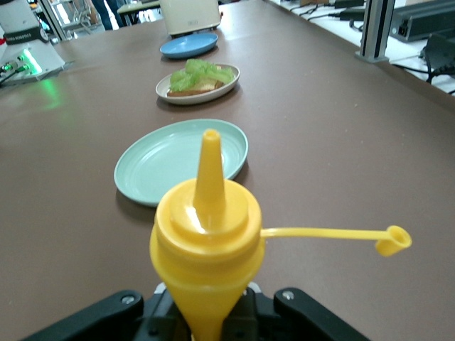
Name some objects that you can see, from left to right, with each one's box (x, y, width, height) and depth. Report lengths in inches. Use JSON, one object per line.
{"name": "light green plate", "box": [114, 119, 134, 88], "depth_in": 17.4}
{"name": "white plate", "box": [156, 63, 84, 42], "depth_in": 25.6}
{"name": "white toaster", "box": [159, 0, 62, 36], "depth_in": 41.1}
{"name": "blue plate", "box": [160, 33, 58, 26], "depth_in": 37.3}
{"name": "bread slice", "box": [167, 80, 57, 17], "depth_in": 23.8}
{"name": "green lettuce", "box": [170, 59, 65, 33], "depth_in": 25.0}

